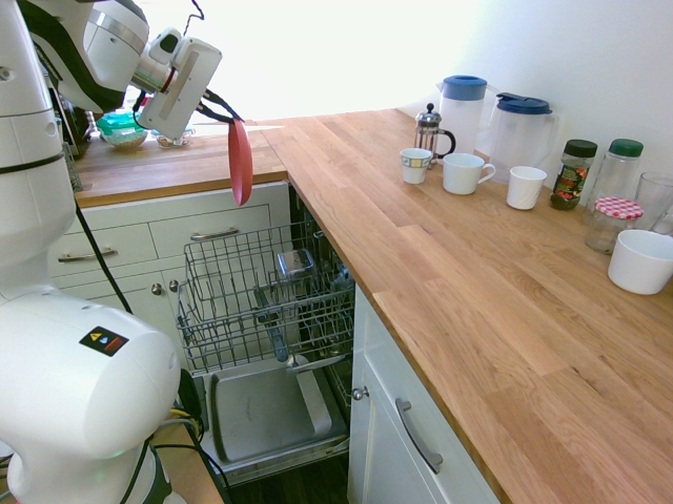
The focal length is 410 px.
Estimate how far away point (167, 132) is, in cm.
81.1
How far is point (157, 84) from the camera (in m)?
0.741
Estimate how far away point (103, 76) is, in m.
0.604
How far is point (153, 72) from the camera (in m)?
0.727
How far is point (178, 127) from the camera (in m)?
0.814
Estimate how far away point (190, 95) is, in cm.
79.4
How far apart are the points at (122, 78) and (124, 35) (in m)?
0.061
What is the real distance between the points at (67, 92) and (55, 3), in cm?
19.5
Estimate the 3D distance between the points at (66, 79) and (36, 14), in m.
0.132
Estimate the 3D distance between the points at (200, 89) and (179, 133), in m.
0.097
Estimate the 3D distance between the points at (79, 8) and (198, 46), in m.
0.320
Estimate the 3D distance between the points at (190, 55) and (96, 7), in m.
0.185
